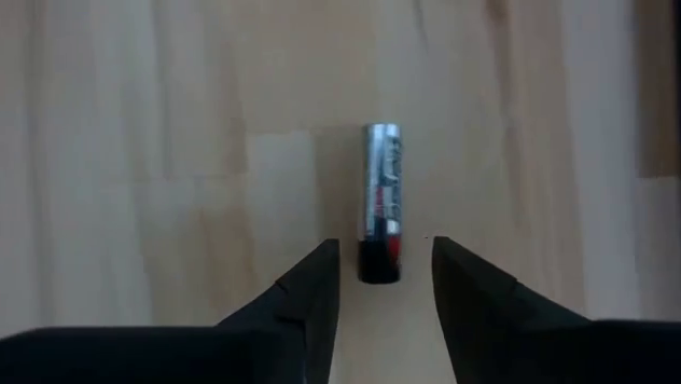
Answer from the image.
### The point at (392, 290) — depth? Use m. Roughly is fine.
0.12m

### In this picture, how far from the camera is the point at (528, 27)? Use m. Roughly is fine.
0.12m

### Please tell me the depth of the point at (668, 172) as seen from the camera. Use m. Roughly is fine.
0.13m

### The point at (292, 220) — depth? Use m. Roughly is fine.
0.12m

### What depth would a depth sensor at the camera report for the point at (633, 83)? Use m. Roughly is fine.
0.13m

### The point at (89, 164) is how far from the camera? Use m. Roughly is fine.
0.11m

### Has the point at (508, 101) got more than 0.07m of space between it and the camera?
yep

